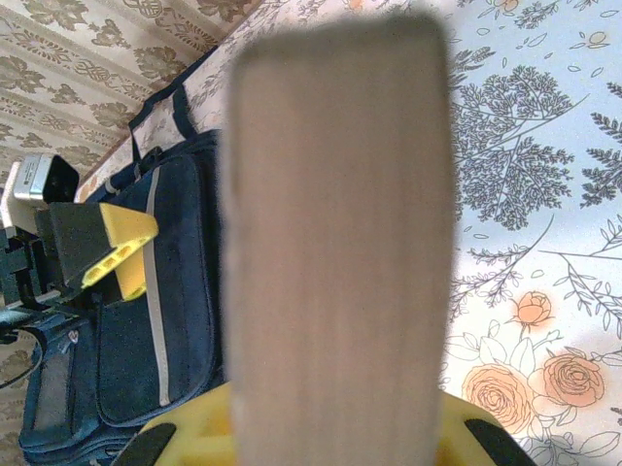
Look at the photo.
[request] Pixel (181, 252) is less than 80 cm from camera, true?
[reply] yep
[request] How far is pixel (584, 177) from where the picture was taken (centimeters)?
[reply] 21.0 cm
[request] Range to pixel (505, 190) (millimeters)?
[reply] 236 mm
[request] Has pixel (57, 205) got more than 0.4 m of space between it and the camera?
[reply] nope
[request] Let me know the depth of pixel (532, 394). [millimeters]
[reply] 208 mm
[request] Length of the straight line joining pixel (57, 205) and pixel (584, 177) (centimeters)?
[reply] 32.8 cm
